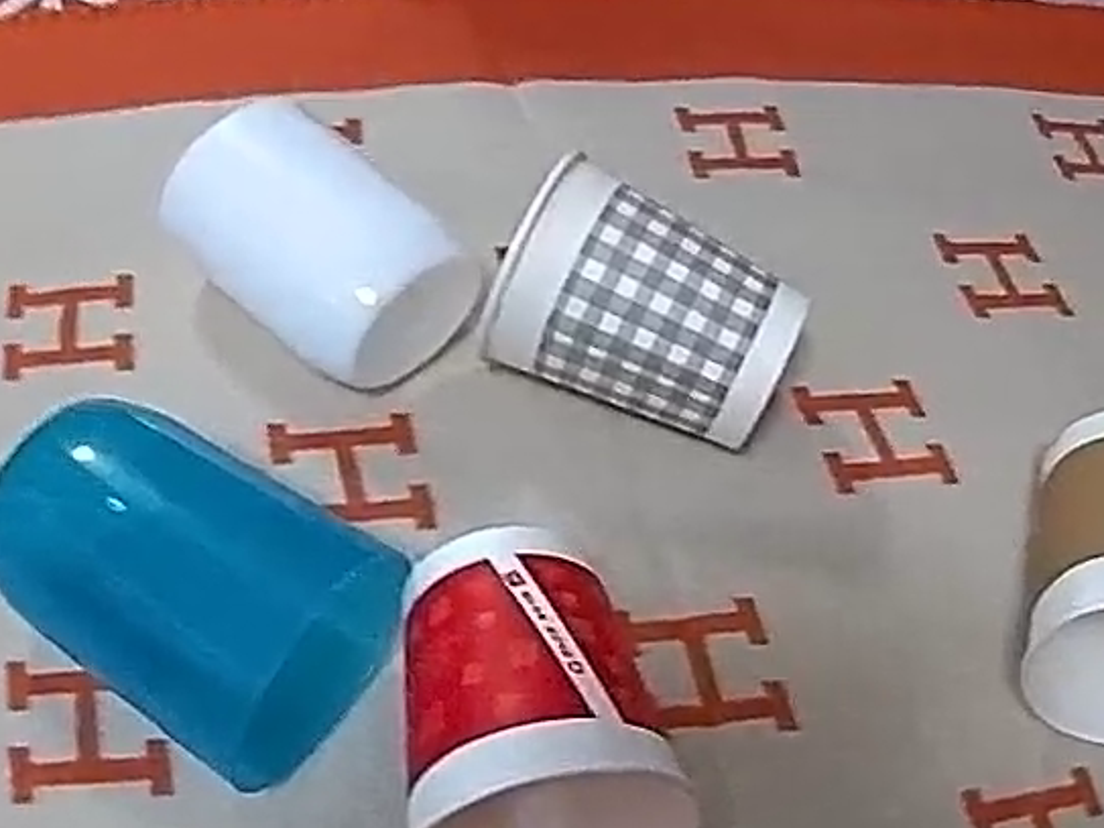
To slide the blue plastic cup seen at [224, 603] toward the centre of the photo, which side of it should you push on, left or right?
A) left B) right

A

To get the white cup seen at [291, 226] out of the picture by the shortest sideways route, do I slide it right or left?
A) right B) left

B

